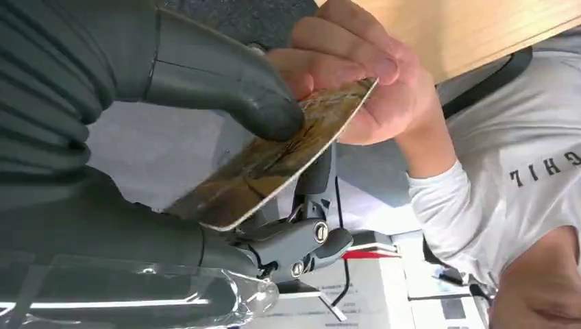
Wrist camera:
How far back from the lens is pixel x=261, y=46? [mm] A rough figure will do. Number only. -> 1358
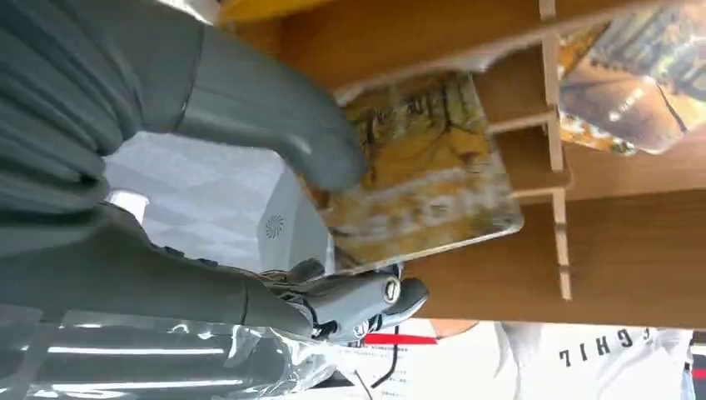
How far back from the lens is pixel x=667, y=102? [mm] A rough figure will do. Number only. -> 138
